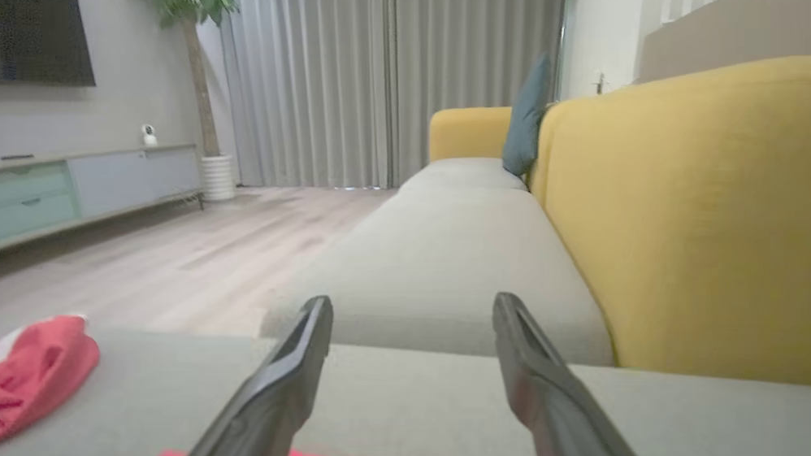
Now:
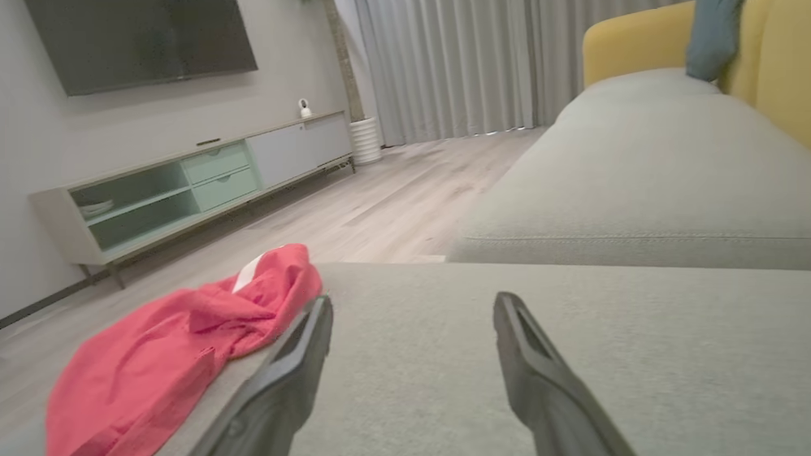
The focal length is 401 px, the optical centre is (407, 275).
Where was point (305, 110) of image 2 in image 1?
[150, 137]
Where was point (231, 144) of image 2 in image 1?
[47, 163]
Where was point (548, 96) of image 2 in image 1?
[402, 163]
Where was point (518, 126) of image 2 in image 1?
[374, 185]
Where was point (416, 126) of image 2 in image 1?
[276, 170]
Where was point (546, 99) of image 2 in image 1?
[400, 165]
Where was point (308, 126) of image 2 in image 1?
[150, 155]
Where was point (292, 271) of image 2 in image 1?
[53, 351]
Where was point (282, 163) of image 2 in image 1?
[112, 192]
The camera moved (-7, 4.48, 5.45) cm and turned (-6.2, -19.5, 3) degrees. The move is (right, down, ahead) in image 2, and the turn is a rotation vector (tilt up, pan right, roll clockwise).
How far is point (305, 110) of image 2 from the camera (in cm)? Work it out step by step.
Match in image 1: (150, 137)
Lens distortion: small
Without the rotation = (150, 137) rotated by (6.2, 19.5, -3) degrees = (301, 119)
Disparity in y = 119 − 110 = 9 px, too small to triangulate
Depth by eye ≈ 316.7 cm
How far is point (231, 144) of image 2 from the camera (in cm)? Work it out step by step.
Match in image 1: (47, 163)
Lens distortion: too large to triangulate
Depth by eye ≈ 230.8 cm
